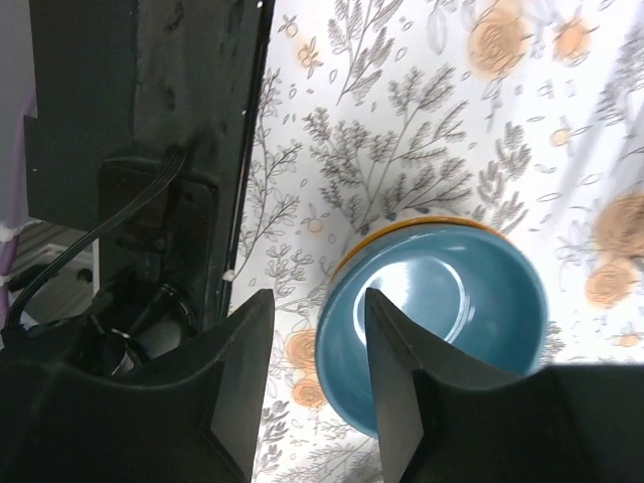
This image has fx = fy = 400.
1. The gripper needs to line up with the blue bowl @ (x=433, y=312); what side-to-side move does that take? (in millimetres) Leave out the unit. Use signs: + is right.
+66
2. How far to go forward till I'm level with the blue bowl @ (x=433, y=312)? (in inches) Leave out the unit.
1.5
